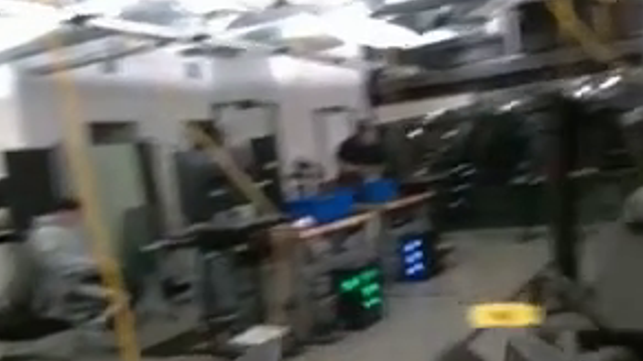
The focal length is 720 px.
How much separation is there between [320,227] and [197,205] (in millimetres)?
909

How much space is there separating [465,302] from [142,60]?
124.00 inches

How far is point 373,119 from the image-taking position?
5.984 metres

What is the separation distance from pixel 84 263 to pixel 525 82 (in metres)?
3.665

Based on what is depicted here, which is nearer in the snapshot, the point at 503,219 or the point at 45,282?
the point at 45,282

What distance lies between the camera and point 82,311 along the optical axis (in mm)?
4546

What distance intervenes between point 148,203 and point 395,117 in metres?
2.119

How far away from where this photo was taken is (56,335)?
486.1cm

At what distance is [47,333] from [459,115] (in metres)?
3.559

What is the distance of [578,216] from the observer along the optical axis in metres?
1.253

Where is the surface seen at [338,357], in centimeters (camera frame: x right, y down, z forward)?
(9.9, 106.9, 422.8)

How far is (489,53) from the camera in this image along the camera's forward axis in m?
5.875

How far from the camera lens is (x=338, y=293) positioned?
497.1 centimetres

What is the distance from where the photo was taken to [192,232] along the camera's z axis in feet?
14.166

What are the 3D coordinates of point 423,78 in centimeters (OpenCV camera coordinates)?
(84.3, -83.4, 596.1)

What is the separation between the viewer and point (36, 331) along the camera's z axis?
450.2 centimetres

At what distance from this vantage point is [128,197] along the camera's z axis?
544.7 centimetres

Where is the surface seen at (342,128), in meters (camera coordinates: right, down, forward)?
(0.173, -0.419, 5.962)

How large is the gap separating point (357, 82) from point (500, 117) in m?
1.206
